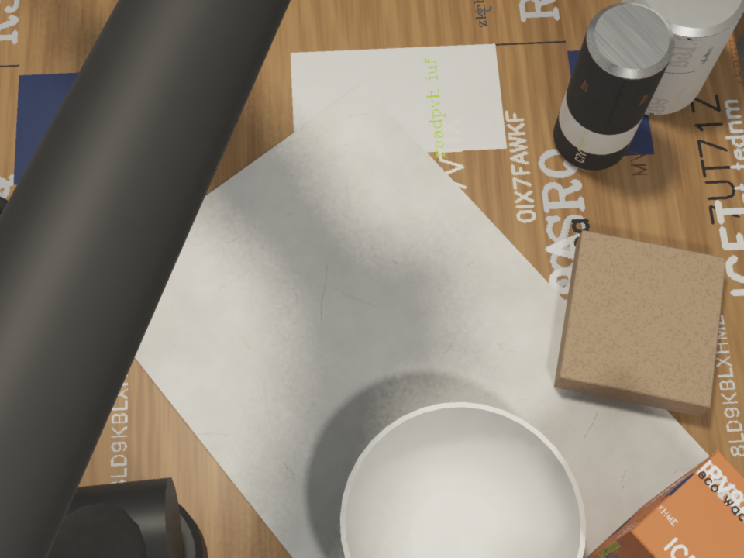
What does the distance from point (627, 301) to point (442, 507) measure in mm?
178

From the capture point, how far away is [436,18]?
863 mm

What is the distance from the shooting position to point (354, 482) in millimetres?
687

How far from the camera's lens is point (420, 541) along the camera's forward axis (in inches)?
28.56

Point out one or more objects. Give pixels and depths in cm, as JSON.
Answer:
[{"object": "box", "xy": [642, 323], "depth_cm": 75.5}]

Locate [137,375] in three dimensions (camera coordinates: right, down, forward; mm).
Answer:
(-152, 63, 765)

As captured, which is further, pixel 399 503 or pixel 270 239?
pixel 270 239

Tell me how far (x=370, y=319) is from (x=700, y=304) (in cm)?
21.3

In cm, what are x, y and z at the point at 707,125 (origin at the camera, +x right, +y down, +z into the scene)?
(23.8, -10.9, 83.6)

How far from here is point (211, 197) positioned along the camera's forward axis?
80.8 centimetres

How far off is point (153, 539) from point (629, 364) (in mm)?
319

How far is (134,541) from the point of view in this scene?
22.82 inches

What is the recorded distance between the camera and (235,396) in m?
0.760

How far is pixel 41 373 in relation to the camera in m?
0.297

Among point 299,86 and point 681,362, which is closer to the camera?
point 681,362

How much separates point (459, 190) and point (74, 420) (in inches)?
21.21

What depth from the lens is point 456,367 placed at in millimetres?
769

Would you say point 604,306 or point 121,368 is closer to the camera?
point 121,368
